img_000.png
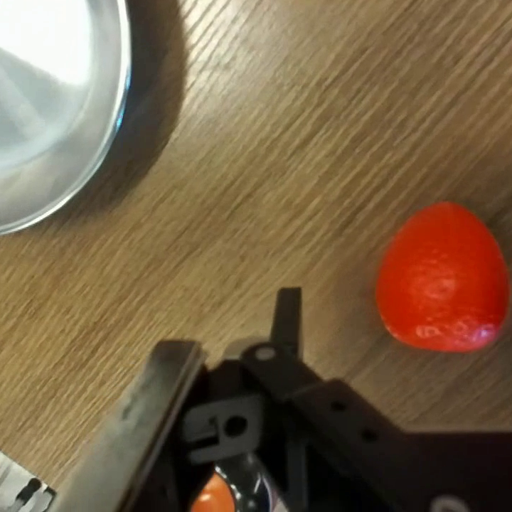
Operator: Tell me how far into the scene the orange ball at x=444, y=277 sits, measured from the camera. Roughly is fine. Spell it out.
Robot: sixteen centimetres
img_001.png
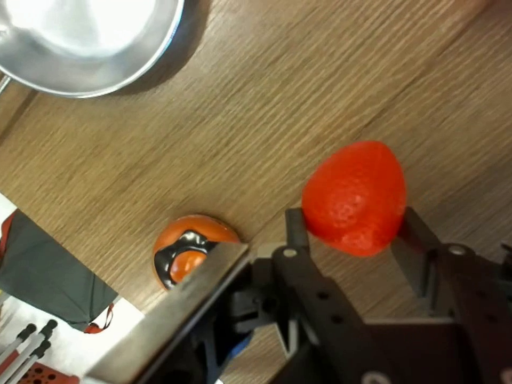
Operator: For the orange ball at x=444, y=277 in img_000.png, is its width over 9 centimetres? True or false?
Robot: false
